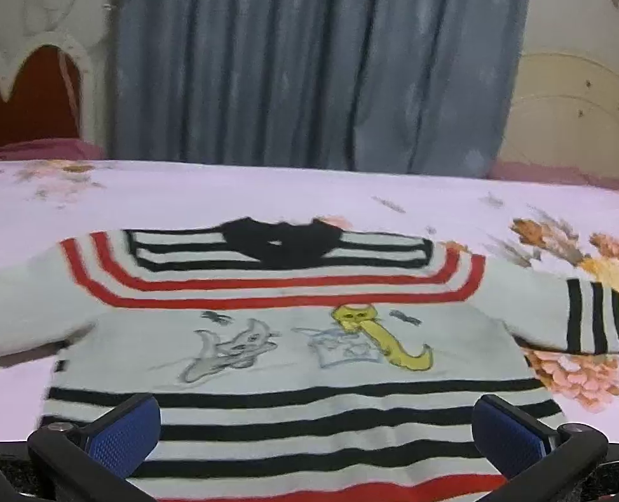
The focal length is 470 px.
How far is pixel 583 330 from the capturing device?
489mm

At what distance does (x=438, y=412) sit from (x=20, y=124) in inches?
74.75

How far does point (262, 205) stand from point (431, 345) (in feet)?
1.192

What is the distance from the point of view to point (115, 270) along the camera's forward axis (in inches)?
20.04

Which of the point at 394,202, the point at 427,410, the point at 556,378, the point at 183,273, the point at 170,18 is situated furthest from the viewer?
the point at 170,18

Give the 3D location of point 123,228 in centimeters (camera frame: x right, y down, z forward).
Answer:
(-24.7, -3.3, 59.9)

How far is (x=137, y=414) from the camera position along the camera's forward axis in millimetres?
117

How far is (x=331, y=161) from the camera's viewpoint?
187.8 cm

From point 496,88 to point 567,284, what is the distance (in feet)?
4.719

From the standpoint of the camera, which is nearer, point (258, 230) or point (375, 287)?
point (375, 287)

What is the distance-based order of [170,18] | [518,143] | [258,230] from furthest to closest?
[518,143]
[170,18]
[258,230]

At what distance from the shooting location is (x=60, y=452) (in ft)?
0.262

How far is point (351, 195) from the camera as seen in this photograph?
790 millimetres

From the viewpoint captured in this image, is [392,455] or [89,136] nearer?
[392,455]

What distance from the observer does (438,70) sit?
1706 mm

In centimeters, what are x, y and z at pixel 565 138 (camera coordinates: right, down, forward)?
(125.8, -57.6, 206.7)

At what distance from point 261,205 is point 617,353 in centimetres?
53.2

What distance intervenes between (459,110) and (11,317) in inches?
69.07

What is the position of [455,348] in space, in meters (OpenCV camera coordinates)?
(0.144, 0.096, 0.447)

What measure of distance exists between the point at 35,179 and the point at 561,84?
2.177 m

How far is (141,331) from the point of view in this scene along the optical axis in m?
0.425

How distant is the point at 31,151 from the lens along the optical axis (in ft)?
5.215

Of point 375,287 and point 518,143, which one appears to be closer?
point 375,287
